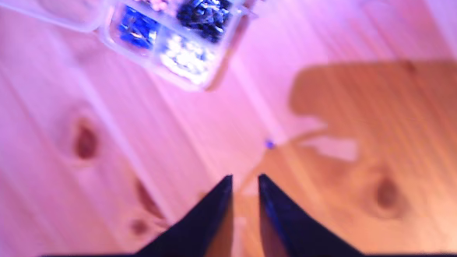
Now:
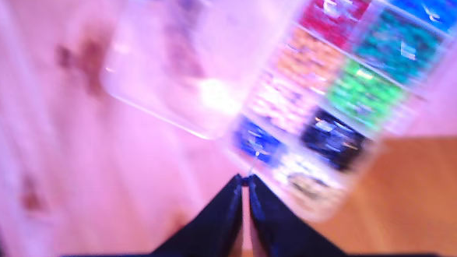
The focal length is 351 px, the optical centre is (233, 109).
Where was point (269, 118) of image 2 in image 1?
[146, 2]
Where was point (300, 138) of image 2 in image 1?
[176, 17]
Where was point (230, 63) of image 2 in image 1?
out of view
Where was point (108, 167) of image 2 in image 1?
[3, 86]
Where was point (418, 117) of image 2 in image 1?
out of view
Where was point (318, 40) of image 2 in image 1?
out of view
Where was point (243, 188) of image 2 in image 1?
on the gripper
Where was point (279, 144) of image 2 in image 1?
[158, 27]
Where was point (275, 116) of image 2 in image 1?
out of view
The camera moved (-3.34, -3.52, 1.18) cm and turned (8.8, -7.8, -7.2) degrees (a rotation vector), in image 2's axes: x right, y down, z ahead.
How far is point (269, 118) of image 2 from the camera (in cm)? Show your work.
Same point in image 1: (146, 2)
Lens distortion: small
Corrected for the turn = (146, 2) rotated by (-8.8, 7.8, 7.2) degrees = (207, 54)
Parallax in y = 54 − 118 = -64 px
Pixels from centre = 54 − 109 = -55 px
Depth = (focal length × move down − pixels from centre × move ahead) / parallax = (351 × (-3.52) − (-55) × 1.18) / (-64) = (-1235.52 − (-64.9)) / (-64) = -1170.62 / (-64) = 18.3 cm
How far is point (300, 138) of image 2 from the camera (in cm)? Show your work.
Same point in image 1: (176, 17)
Lens distortion: small
Corrected for the turn = (176, 17) rotated by (-8.8, 7.8, 7.2) degrees = (233, 70)
Parallax in y = 70 − 138 = -68 px
Pixels from centre = 70 − 109 = -39 px
Depth = (focal length × move down − pixels from centre × move ahead) / parallax = (351 × (-3.52) − (-39) × 1.18) / (-68) = (-1235.52 − (-46.02)) / (-68) = -1189.5 / (-68) = 17.5 cm
